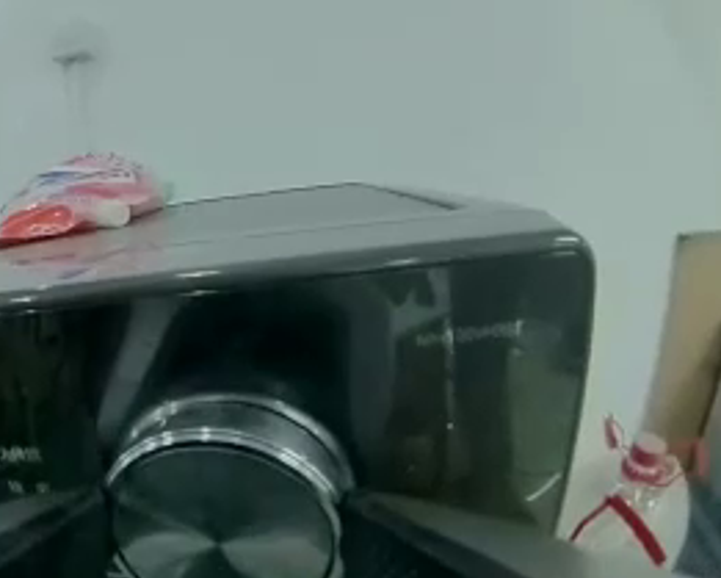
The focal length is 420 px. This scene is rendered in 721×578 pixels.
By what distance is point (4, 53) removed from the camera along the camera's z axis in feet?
2.077

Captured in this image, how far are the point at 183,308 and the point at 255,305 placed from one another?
0.64 inches

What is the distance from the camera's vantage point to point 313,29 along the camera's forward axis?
2.386ft

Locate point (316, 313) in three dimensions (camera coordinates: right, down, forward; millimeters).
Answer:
(-10, 6, 93)

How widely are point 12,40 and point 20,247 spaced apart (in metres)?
0.828

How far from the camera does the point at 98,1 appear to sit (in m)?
0.646

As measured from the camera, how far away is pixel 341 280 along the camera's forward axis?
9.3cm

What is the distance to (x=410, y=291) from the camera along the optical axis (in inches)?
3.81

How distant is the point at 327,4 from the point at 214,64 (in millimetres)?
248

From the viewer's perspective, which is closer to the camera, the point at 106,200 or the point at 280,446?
the point at 280,446

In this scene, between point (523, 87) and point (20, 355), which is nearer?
point (20, 355)

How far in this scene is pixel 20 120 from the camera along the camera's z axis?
2.237 ft

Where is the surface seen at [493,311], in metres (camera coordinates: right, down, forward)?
(0.032, 0.005, 0.102)

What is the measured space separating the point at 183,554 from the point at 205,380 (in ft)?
0.138

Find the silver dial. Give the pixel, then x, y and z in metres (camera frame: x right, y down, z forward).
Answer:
[225, 510], at (-0.027, 0.048, 0.080)

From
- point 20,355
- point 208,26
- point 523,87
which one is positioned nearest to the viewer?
point 20,355

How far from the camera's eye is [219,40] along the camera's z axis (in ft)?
2.327

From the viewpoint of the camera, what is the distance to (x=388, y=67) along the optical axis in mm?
765
